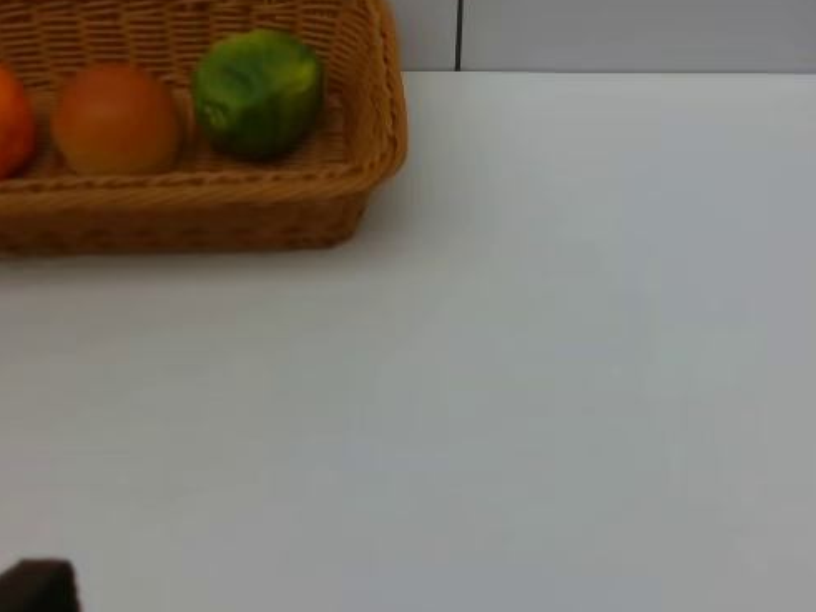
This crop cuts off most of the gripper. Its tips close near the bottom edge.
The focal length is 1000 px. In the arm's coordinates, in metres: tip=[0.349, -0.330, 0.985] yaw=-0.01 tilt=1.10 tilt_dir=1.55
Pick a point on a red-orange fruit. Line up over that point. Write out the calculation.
Red-orange fruit: pixel (118, 120)
Where the gripper would land: below the image
Gap right in the image: about -0.164 m
Gap up in the image: about 0.362 m
Image right, in the arm's axes = (cos(yaw), sin(yaw)) = (cos(-0.01), sin(-0.01)) = (1.000, -0.010)
Image up, in the arm's axes = (-sin(yaw), cos(yaw)) = (0.010, 1.000)
Move = gap right * image right + gap up * image up = -0.164 * (1.000, -0.010) + 0.362 * (0.010, 1.000) = (-0.160, 0.364) m
Target = tip + move = (0.349, -0.330) + (-0.160, 0.364) = (0.189, 0.034) m
Length of the move = sqrt((-0.160)^2 + 0.364^2) = 0.398 m
Lined up already (within 0.02 m)? 0.398 >= 0.02, so no
